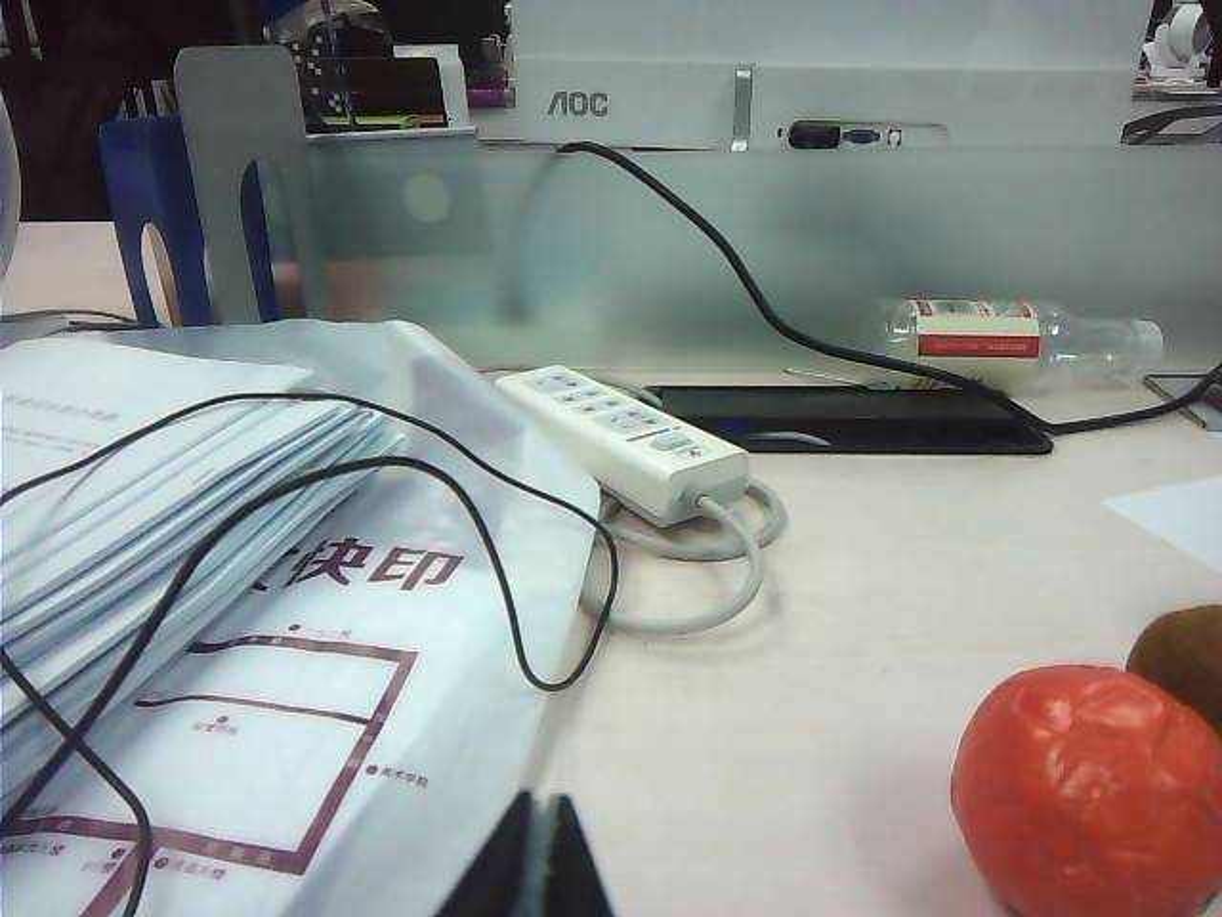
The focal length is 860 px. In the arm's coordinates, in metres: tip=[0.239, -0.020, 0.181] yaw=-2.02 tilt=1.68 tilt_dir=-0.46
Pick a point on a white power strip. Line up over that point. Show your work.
White power strip: pixel (625, 440)
Spot straight below the gripper: below the picture
Offset right in the picture ≈ 0.000 m
Offset up in the picture ≈ 0.369 m
Picture right, in the arm's axes = (cos(yaw), sin(yaw)) = (cos(-2.02), sin(-2.02)) = (-0.434, -0.901)
Picture up, in the arm's axes = (-sin(yaw), cos(yaw)) = (0.901, -0.434)
Move = offset right × picture right + offset up × picture up = 0.000 × (-0.434, -0.901) + 0.369 × (0.901, -0.434) = (0.332, -0.160) m
Goal = tip + move = (0.239, -0.020) + (0.332, -0.160) = (0.571, -0.180) m
Length of the move = √(0.332² + (-0.160)²) = 0.369 m
Lined up already (within 0.02 m)? 0.369 ≥ 0.02, so no
